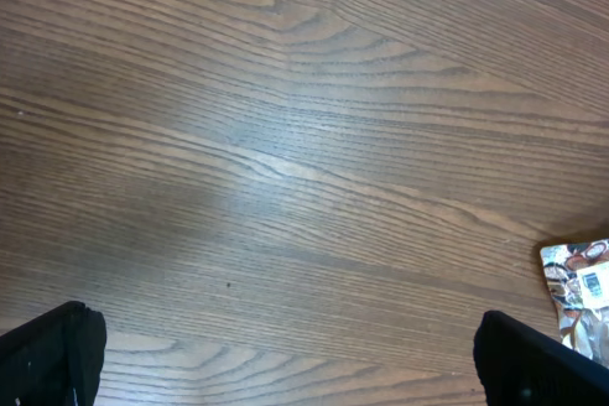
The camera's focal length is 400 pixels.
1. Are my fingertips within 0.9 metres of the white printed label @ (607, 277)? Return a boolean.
true
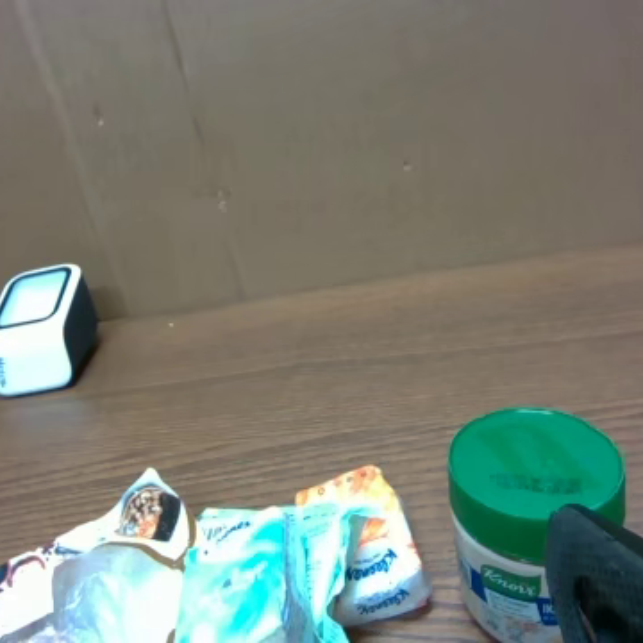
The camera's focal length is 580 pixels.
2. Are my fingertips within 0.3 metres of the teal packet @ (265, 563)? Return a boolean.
true
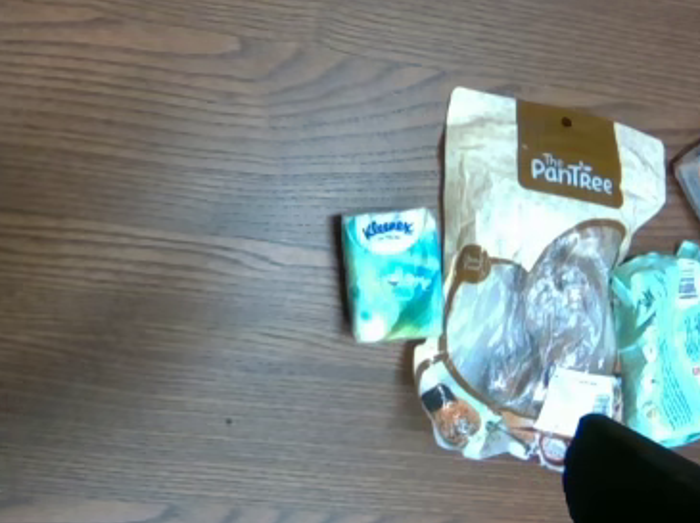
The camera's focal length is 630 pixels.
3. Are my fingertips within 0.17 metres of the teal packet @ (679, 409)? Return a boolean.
false
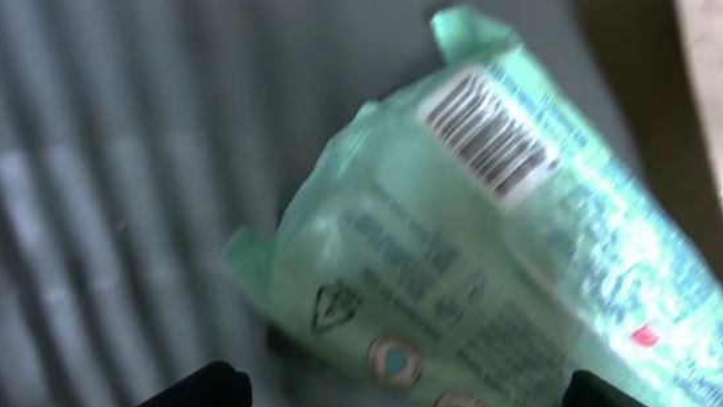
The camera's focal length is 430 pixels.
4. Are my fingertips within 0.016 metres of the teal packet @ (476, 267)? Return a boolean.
false
